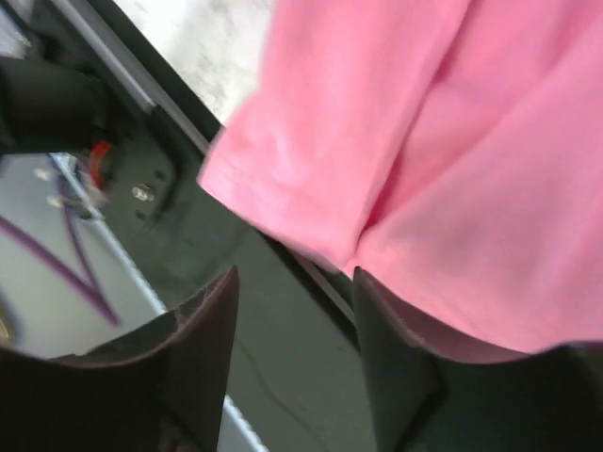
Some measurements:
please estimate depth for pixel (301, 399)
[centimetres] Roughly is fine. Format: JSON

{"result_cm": 23}

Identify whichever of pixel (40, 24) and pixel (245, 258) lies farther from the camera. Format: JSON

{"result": "pixel (40, 24)"}

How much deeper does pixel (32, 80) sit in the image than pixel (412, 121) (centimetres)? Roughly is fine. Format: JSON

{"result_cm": 6}

